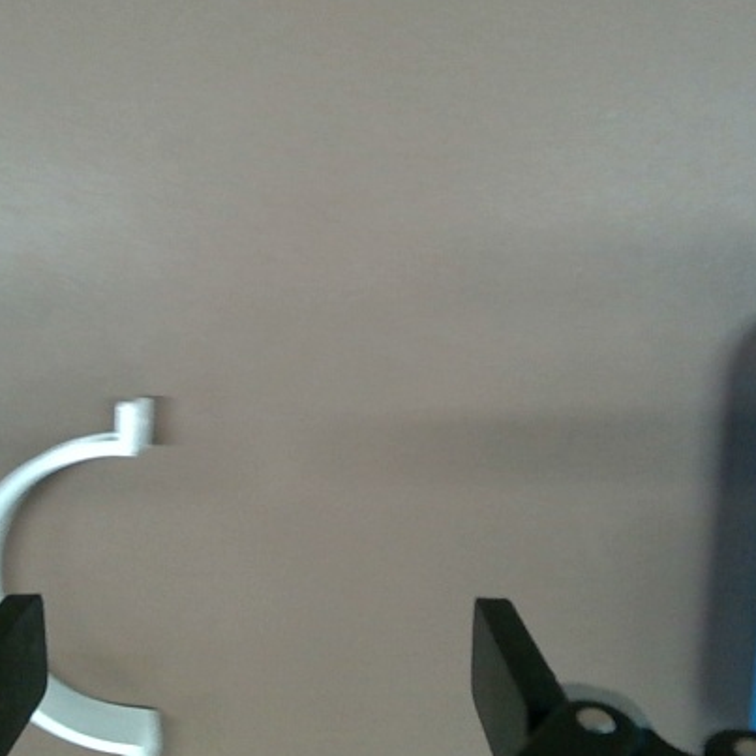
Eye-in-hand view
Q1. If only the gripper can be moved, which way, right or left, should it go in the camera image to line up with the white curved strip?
A1. Left.

Q2. Swinging the camera left or right: which one points it more away from the white curved strip?
A2. Right.

